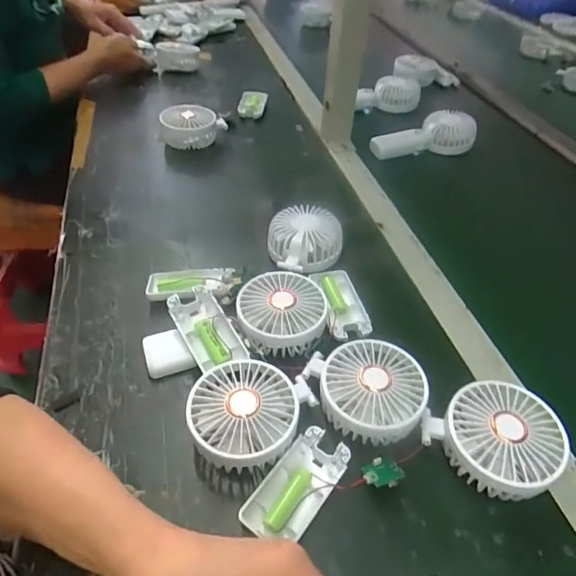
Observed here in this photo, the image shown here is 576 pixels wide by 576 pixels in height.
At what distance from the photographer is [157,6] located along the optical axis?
46.70 inches

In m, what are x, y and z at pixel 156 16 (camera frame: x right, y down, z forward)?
(-0.337, -0.693, 1.164)

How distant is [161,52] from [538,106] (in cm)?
87.4

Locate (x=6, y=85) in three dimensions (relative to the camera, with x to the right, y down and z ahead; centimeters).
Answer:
(-45.2, -32.4, 73.2)

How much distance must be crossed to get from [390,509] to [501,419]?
0.363 ft

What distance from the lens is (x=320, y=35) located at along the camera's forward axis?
1187 millimetres

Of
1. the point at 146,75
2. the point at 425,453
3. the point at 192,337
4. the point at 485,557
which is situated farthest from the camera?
the point at 146,75

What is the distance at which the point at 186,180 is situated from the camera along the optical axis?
27.76 inches

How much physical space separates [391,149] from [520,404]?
0.51 meters

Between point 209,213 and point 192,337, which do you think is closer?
point 192,337

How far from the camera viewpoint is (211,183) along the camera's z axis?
2.296ft

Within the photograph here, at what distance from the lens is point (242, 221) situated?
58.9 centimetres

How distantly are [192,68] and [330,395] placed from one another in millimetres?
857

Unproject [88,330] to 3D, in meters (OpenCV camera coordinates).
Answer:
(-0.202, 0.043, 0.461)

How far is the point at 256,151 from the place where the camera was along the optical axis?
2.475 ft

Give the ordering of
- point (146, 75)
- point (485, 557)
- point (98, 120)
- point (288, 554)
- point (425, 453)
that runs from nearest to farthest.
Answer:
1. point (288, 554)
2. point (485, 557)
3. point (425, 453)
4. point (98, 120)
5. point (146, 75)

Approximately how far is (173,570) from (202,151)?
0.65m

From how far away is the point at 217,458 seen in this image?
1.076 ft

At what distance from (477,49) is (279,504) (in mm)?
1438

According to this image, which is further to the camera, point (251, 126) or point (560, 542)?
point (251, 126)

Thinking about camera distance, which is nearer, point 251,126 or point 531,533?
point 531,533

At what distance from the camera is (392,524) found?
1.128ft

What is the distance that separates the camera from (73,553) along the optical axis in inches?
9.75
